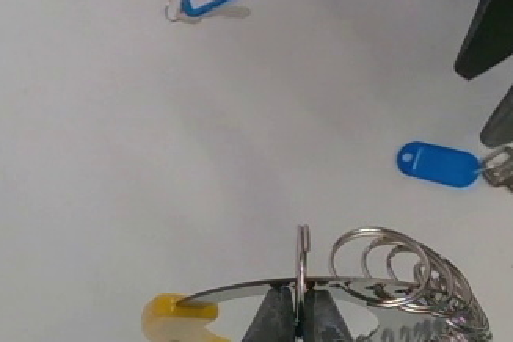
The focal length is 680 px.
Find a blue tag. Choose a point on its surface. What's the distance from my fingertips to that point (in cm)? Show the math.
Where the fingertips would meet: at (299, 302), depth ≈ 14.9 cm
Blue tag: at (440, 163), depth ≈ 39.2 cm
Ahead = object depth - fingertip depth = 39.2 - 14.9 = 24.3 cm
Right of the fingertips ≈ 7.8 cm
Down from the fingertips ≈ -5.2 cm
Distance = √(ahead² + right² + down²) = √(24.3² + 7.8² + (-5.2)²) = 26.0 cm
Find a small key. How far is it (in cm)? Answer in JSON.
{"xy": [501, 170], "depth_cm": 38.4}
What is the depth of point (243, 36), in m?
0.457
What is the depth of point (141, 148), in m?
0.444
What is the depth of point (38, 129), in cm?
46.8
